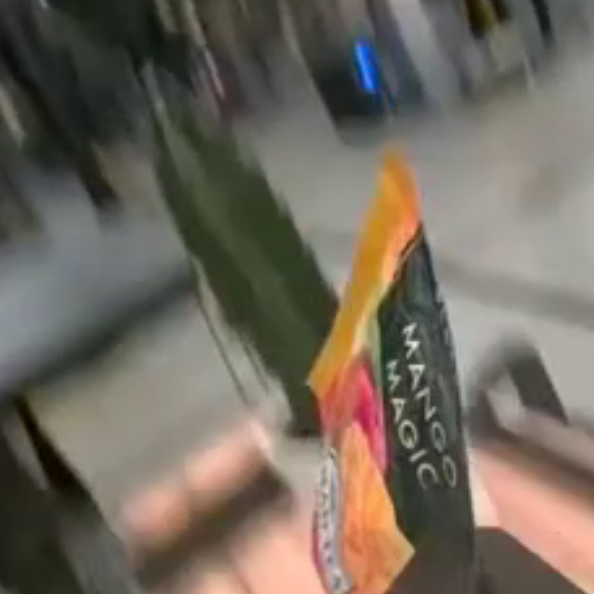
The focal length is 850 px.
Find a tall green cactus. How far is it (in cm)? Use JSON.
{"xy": [240, 233], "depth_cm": 50.0}
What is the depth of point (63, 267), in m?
1.211
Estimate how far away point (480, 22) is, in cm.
471.3
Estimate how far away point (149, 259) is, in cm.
109.0
